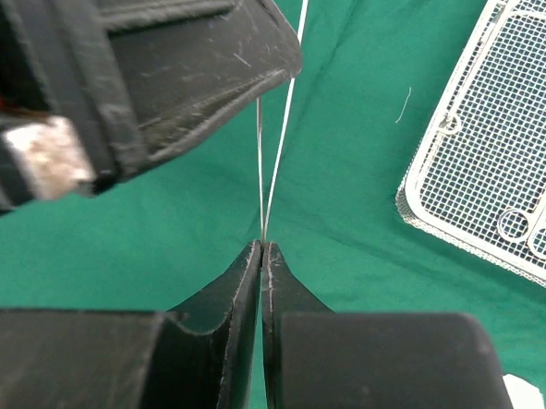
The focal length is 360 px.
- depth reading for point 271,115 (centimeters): 34.6
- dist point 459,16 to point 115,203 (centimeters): 37.1
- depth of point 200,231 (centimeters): 34.0
